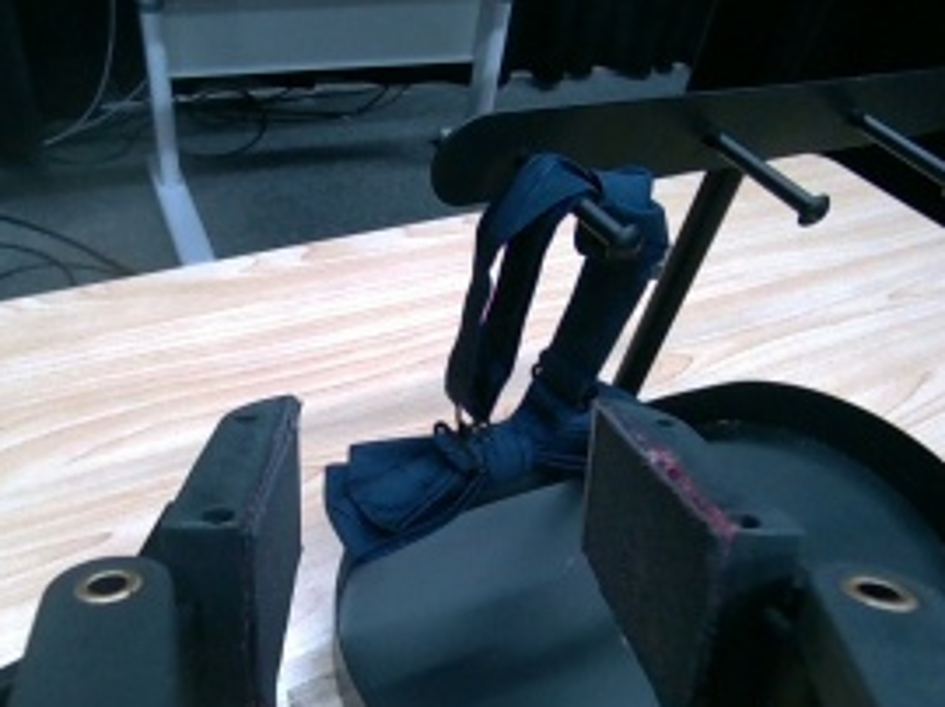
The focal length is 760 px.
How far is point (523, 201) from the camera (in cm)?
17.8
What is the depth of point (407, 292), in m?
0.452
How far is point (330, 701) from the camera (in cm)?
28.0
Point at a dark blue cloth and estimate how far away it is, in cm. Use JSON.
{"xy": [411, 481], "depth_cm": 23.9}
